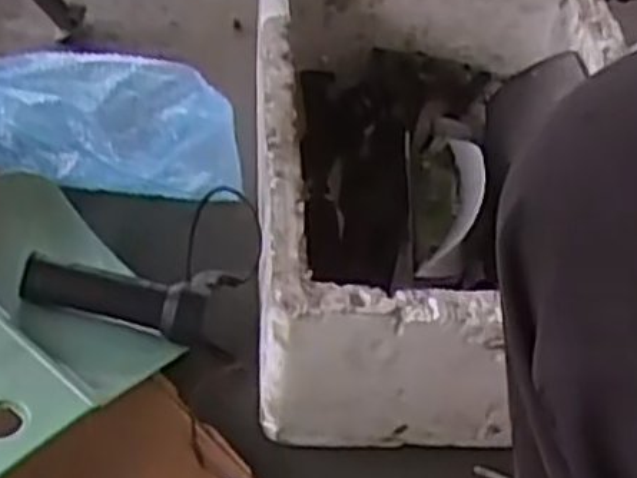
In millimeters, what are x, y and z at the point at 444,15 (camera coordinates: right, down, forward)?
(112, -199, 868)

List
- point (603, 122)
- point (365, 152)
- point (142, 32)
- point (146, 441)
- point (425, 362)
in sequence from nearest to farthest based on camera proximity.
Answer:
1. point (603, 122)
2. point (425, 362)
3. point (146, 441)
4. point (365, 152)
5. point (142, 32)

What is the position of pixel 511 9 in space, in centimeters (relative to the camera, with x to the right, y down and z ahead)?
(17.1, -20.3, 86.3)

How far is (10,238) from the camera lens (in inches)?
27.84

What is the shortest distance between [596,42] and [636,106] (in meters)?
0.56

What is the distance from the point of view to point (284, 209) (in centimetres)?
62.8

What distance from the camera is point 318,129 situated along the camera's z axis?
85.3 centimetres

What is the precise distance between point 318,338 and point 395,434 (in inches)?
4.86

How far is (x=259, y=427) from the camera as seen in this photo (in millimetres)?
668

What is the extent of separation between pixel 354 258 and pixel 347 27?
22.5cm

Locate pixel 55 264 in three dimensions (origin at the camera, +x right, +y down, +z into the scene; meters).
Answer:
(-0.184, 0.017, 0.681)

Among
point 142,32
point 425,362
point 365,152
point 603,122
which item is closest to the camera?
point 603,122

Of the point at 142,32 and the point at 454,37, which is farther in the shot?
the point at 142,32

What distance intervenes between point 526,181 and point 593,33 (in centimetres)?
55.0

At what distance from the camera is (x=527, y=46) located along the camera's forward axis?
88.6cm

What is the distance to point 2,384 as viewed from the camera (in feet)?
2.00

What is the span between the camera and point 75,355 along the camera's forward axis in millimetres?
652

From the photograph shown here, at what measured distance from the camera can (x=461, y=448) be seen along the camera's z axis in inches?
27.00

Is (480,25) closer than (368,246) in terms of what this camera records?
No

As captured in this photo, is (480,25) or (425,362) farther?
(480,25)

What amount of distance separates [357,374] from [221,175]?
0.915 ft

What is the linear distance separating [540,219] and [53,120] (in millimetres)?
586

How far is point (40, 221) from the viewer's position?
0.73 m
